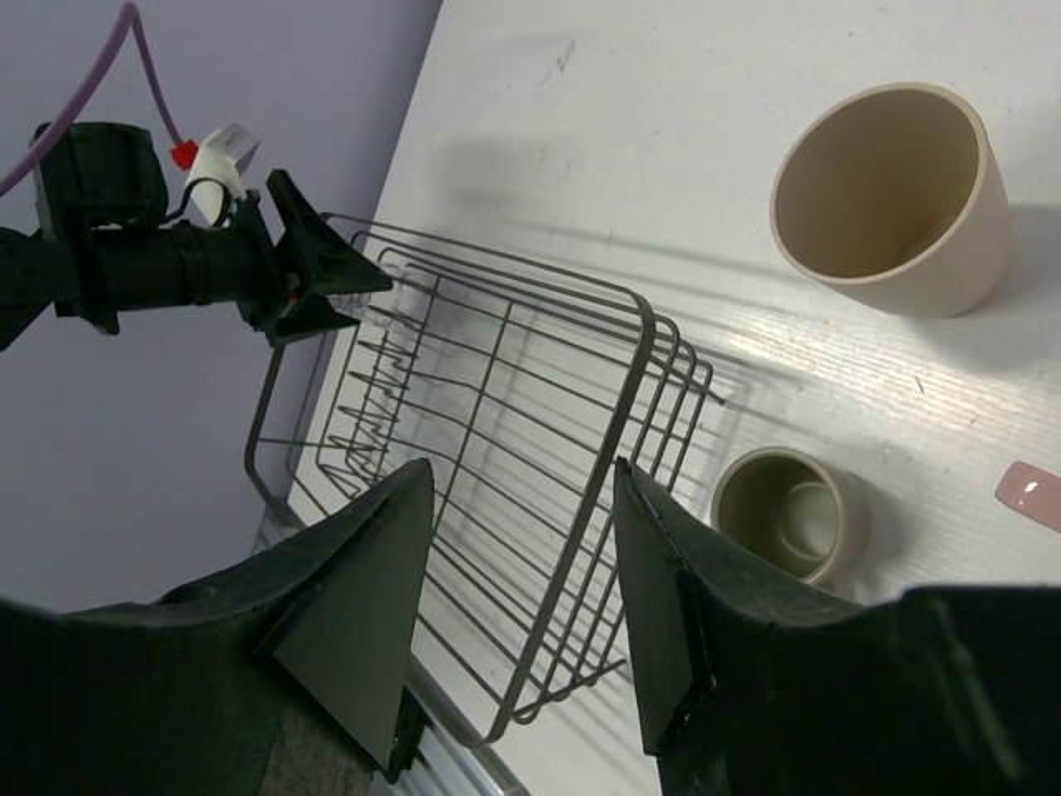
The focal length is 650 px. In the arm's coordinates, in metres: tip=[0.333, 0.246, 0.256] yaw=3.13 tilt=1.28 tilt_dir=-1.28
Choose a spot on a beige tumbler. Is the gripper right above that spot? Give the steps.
Beige tumbler: pixel (889, 211)
Where the gripper would land: (863, 524)
Error right in the picture ~ 0.029 m
Error up in the picture ~ 0.145 m
Picture right, in the arm's axes = (cos(yaw), sin(yaw)) = (cos(3.13), sin(3.13)) = (-1.000, 0.012)
Picture up, in the arm's axes = (-sin(yaw), cos(yaw)) = (-0.012, -1.000)
Move = error right * picture right + error up * picture up = 0.029 * (-1.000, 0.012) + 0.145 * (-0.012, -1.000) = (-0.031, -0.145) m
Goal = tip + move = (0.333, 0.246) + (-0.031, -0.145) = (0.302, 0.101) m
Length of the move = sqrt((-0.031)**2 + (-0.145)**2) = 0.148 m
Lined up (within 0.02 m)? 0.148 >= 0.02, so no
